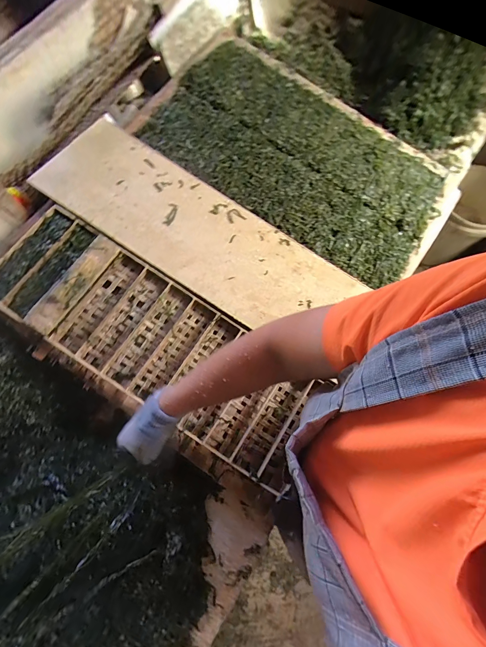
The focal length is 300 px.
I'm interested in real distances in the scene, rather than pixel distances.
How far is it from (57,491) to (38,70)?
0.85 m

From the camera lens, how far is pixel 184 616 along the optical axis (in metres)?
0.54

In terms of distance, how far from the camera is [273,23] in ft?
3.36

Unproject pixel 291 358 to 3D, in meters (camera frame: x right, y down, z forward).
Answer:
(0.055, 0.039, 0.338)

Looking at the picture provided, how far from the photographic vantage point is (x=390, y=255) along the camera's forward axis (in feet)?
2.41

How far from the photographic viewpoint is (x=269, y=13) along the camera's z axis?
1.01 m

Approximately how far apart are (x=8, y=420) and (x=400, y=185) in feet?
3.58

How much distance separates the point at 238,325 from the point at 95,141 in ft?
1.72

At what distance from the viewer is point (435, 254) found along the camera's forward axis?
4.415 feet

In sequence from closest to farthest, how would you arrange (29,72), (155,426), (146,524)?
(155,426), (146,524), (29,72)

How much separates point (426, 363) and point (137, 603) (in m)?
0.64

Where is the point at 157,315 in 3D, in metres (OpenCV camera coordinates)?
(-0.182, -0.016, 0.638)

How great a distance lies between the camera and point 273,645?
1066 mm

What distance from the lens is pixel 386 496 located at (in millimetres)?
204

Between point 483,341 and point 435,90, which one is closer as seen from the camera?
point 483,341

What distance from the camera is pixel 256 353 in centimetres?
35.5

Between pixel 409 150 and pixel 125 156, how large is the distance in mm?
779

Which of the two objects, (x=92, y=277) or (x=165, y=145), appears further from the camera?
(x=165, y=145)

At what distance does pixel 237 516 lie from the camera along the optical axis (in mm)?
609

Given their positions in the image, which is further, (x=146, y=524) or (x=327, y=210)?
(x=327, y=210)

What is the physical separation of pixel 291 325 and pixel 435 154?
0.97 m

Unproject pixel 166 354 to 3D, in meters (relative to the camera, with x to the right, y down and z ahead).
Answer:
(-0.158, 0.064, 0.624)

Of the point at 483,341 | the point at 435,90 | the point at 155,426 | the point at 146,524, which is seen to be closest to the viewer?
the point at 483,341
